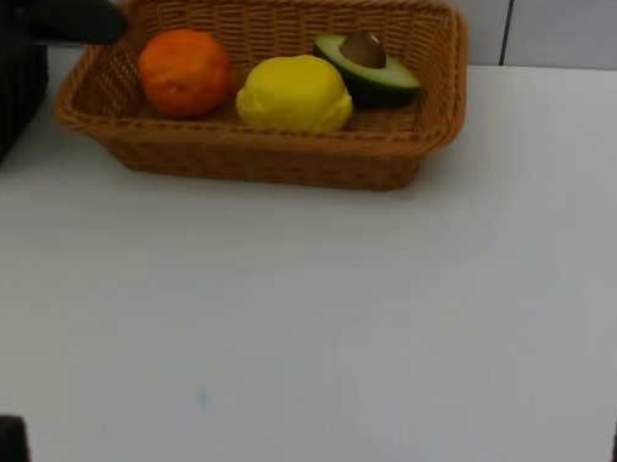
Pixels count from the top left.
- Say the orange at pixel 185,71 is blown leftward. Does it drift toward the middle or the edge of the image?
= the edge
- If some code reports x(the orange at pixel 185,71) > x(the lemon) for this photo, which way across the image, left or right, does its x-axis run?
= left
- Would a sleeve tailored to the orange at pixel 185,71 be too loose on the tan basket at pixel 380,150?
= no
